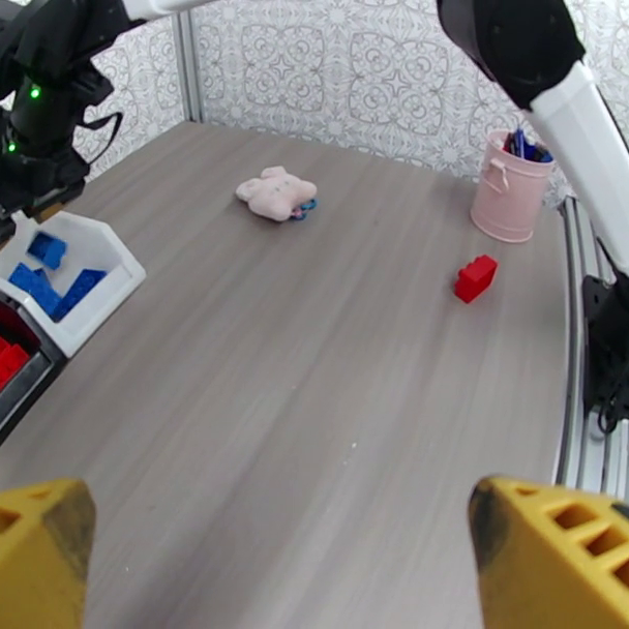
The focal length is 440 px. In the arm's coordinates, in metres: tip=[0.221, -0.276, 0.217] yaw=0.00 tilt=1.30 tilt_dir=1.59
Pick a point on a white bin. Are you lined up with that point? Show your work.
White bin: at (95, 247)
Going straight down, the gripper lands at: (290, 602)
Error right in the image ≈ -0.194 m
Error up in the image ≈ 0.317 m
Image right, in the arm's axes = (cos(yaw), sin(yaw)) = (cos(0.00), sin(0.00)) = (1.000, 0.000)
Image up, in the arm's axes = (-sin(yaw), cos(yaw)) = (0.000, 1.000)
Move = error right × image right + error up × image up = -0.194 × (1.000, 0.000) + 0.317 × (0.000, 1.000) = (-0.194, 0.317) m
Target = tip + move = (0.221, -0.276) + (-0.194, 0.317) = (0.027, 0.041) m
Length of the move = √((-0.194)² + 0.317²) = 0.372 m
Lined up (within 0.02 m)? 0.372 ≥ 0.02, so no
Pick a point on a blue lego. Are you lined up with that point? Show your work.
Blue lego: at (47, 247)
Going straight down, the gripper lands at: (290, 602)
Error right in the image ≈ -0.266 m
Error up in the image ≈ 0.331 m
Image right, in the arm's axes = (cos(yaw), sin(yaw)) = (cos(0.00), sin(0.00)) = (1.000, 0.000)
Image up, in the arm's axes = (-sin(yaw), cos(yaw)) = (0.000, 1.000)
Move = error right × image right + error up × image up = -0.266 × (1.000, 0.000) + 0.331 × (0.000, 1.000) = (-0.266, 0.331) m
Target = tip + move = (0.221, -0.276) + (-0.266, 0.331) = (-0.045, 0.055) m
Length of the move = √((-0.266)² + 0.331²) = 0.425 m
Lined up (within 0.02 m)? 0.425 ≥ 0.02, so no
